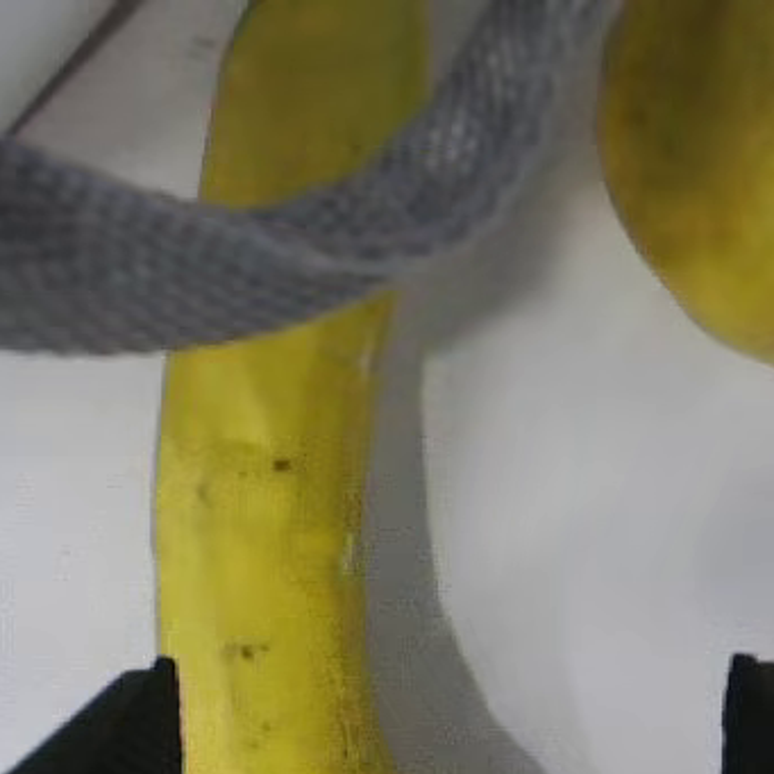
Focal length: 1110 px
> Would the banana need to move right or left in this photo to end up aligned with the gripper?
right
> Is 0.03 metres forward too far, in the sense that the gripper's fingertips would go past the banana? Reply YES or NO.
NO
